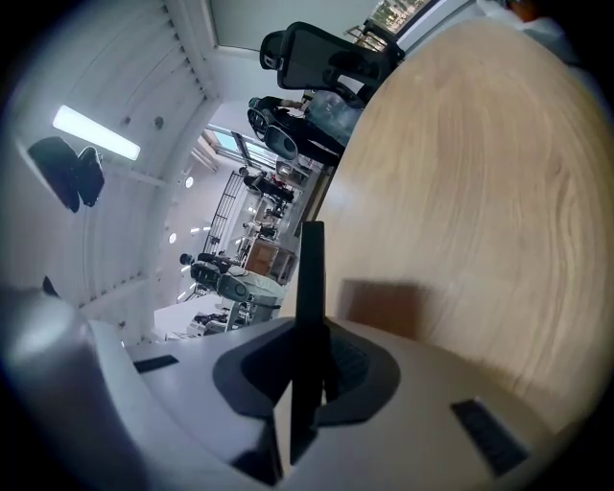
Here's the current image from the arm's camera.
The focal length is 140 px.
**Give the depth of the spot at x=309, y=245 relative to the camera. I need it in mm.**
That's 106 mm.

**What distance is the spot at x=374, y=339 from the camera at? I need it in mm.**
Looks like 66 mm.

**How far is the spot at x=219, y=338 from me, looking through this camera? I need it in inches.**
The camera is 2.5 in from the spot at x=219, y=338.

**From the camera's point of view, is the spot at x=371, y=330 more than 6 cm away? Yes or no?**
yes

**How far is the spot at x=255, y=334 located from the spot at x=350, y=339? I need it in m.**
Just about 0.052 m.

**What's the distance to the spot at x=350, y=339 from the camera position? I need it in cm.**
It's about 7.0 cm away.

